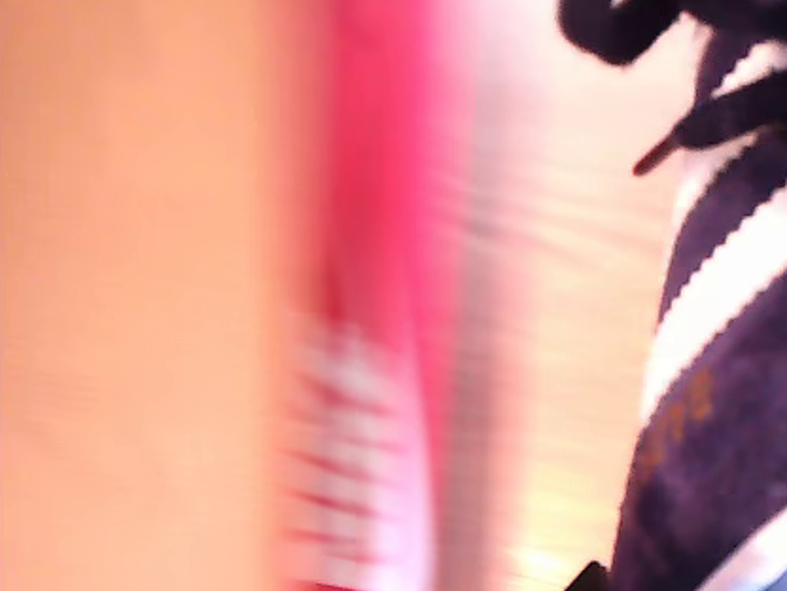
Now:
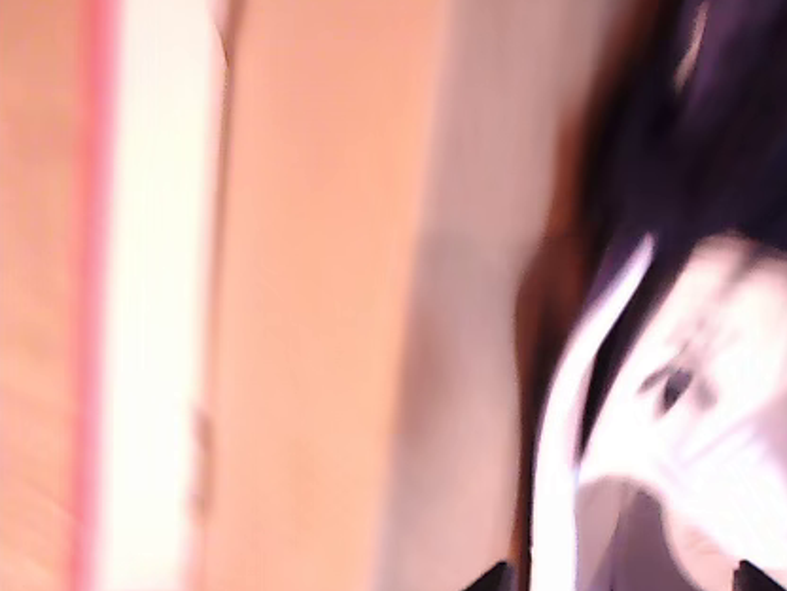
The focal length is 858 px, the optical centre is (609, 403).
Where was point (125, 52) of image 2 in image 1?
out of view
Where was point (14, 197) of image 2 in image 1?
out of view
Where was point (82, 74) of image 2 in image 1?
out of view
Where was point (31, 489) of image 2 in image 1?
out of view
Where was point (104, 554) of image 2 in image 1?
out of view
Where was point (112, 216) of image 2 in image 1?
out of view
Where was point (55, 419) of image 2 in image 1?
out of view
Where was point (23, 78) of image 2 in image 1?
out of view
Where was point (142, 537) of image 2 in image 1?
out of view
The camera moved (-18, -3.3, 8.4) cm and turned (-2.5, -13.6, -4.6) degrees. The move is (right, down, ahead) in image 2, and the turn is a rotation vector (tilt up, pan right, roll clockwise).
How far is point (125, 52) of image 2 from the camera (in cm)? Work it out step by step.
Same point in image 1: out of view, so can't triangulate
Estimated depth ≈ 31.6 cm
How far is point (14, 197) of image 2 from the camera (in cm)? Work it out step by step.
Same point in image 1: out of view, so can't triangulate
Estimated depth ≈ 40.6 cm
